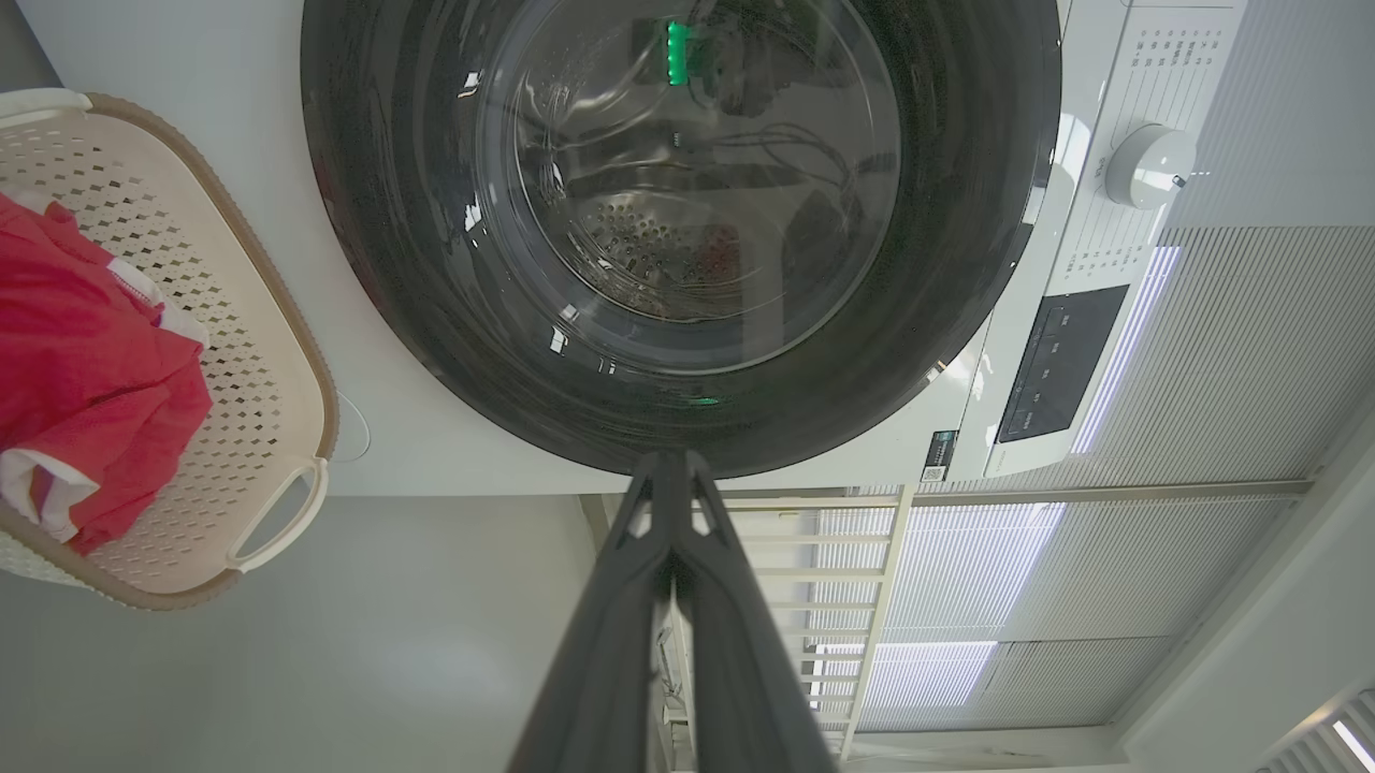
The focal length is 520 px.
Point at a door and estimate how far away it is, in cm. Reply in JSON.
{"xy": [967, 216], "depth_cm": 34.6}
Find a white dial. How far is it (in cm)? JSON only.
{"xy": [1148, 164], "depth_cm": 35.3}
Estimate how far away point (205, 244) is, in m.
0.374
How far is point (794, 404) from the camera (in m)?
0.439
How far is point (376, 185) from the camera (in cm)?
34.7
